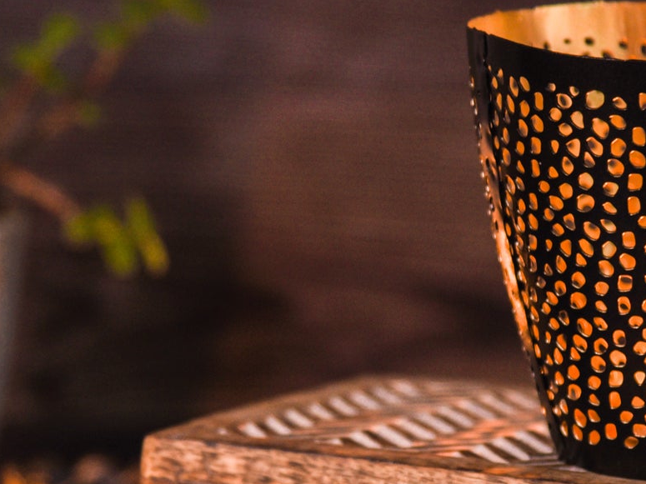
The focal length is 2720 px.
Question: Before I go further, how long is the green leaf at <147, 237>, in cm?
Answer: roughly 2.0 cm

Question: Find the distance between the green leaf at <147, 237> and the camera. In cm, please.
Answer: roughly 68.1 cm

